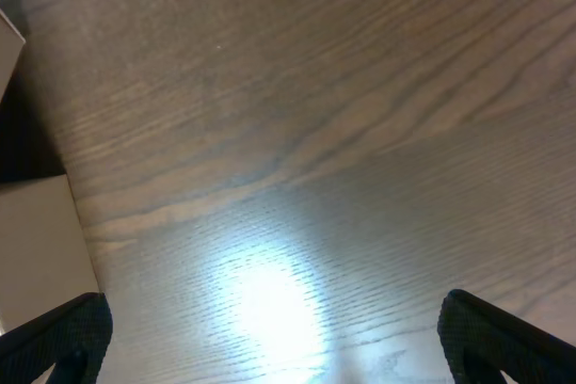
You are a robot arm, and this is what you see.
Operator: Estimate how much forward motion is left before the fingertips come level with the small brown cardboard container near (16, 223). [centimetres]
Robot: The small brown cardboard container near (16, 223) is 13.0 centimetres ahead.
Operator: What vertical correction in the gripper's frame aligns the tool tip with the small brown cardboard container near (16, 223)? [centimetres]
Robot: The TCP, moving up or down in the end effector's frame to center on the small brown cardboard container near (16, 223), needs to go 4.6 centimetres down.
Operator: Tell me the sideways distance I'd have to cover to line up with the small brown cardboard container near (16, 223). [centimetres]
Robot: It's 17.5 centimetres left.
